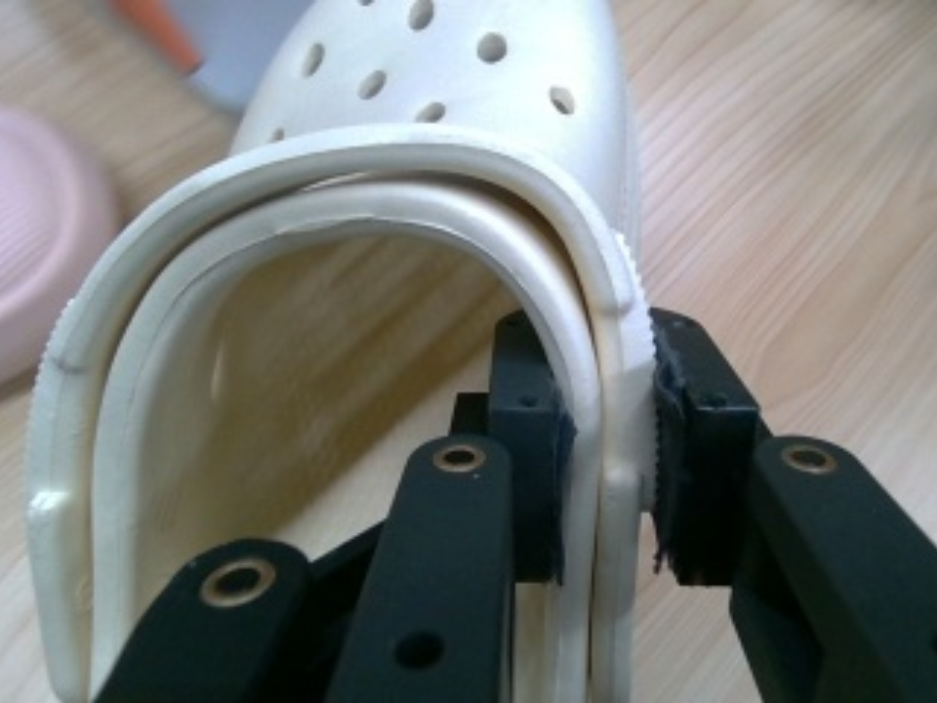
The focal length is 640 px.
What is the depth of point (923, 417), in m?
0.229
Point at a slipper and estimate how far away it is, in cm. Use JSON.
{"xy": [282, 402], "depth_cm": 19.2}
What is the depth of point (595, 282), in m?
0.088
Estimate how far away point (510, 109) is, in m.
0.107
